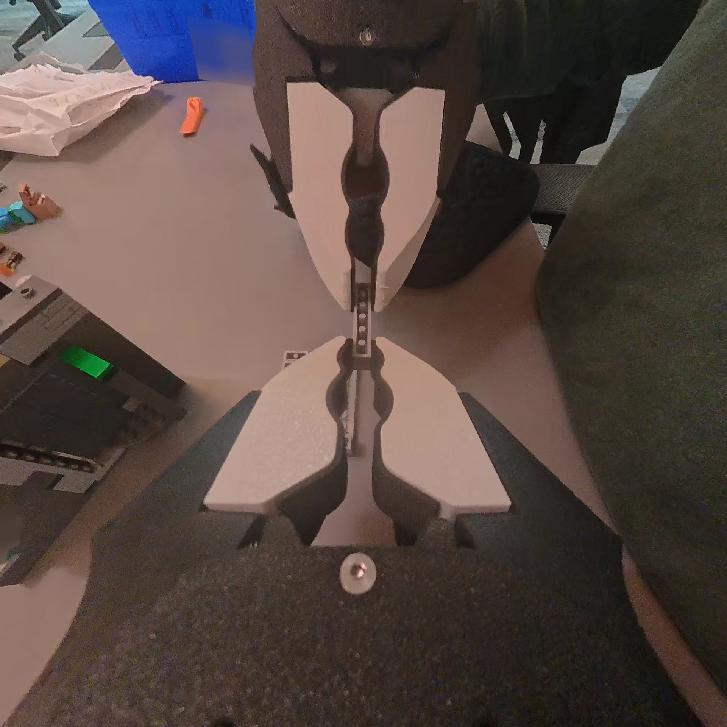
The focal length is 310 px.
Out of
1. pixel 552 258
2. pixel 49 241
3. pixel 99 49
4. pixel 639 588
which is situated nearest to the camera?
pixel 639 588

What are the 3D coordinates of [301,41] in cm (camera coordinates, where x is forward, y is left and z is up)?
(11.9, 2.4, 12.5)

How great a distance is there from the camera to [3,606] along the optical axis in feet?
0.512

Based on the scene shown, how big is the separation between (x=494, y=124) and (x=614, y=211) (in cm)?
78.4

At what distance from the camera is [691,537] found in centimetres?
12.9

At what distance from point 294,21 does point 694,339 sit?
0.206 m

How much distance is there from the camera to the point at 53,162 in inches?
14.00

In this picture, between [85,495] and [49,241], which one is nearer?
[85,495]

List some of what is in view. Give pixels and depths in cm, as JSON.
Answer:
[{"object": "grey table", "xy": [189, 244], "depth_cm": 28.0}, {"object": "dark green sleeve", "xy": [649, 314], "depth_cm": 14.9}, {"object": "blue container", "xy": [157, 39], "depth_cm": 40.3}, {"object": "narrow grey brick strip", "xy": [362, 326], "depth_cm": 14.2}, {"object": "crumpled white paper bag", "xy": [59, 106], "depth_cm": 34.7}]

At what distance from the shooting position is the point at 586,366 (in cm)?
17.7

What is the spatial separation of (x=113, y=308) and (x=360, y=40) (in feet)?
0.828

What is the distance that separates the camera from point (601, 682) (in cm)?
3.9

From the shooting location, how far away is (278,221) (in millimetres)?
289

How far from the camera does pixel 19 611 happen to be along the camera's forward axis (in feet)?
0.509

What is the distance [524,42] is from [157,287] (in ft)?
1.092

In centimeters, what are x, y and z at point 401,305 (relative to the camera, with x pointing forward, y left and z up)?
(23.6, -3.0, 4.5)

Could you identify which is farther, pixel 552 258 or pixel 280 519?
pixel 552 258

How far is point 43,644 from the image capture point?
14.8cm
